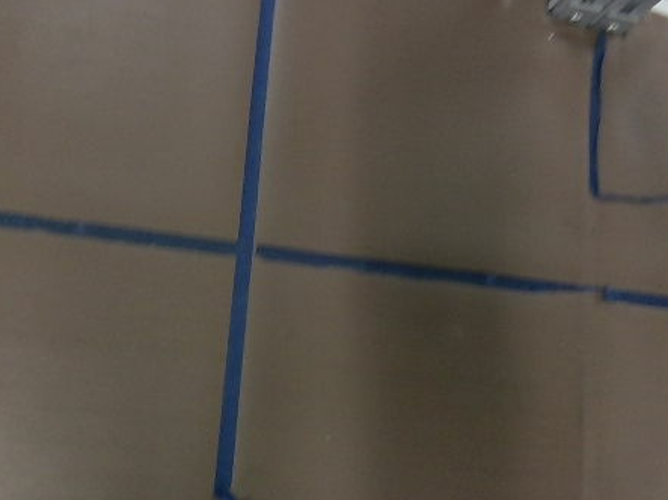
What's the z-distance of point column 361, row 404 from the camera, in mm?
435 mm
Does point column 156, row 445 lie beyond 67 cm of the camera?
no
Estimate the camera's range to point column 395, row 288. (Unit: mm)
457 mm
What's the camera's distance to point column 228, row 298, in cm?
42.9 cm
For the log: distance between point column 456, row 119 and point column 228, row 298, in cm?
20.3 cm
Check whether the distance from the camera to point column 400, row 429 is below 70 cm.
yes
